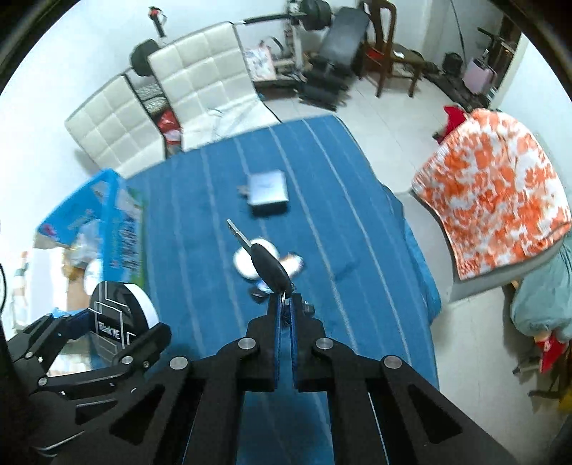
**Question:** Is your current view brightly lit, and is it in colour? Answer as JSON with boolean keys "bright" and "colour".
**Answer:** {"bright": true, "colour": true}

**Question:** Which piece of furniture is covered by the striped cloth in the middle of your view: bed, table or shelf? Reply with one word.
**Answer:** Table

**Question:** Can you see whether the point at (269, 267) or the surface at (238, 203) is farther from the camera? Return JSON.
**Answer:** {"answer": "surface at (238, 203)"}

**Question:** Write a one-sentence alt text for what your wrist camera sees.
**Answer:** A wide-angle view over a table with a blue striped cloth and a few small objects on it, with white tufted chairs behind and an orange-and-white floral fabric to the right.

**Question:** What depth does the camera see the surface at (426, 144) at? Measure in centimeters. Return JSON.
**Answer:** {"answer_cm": 120.9}

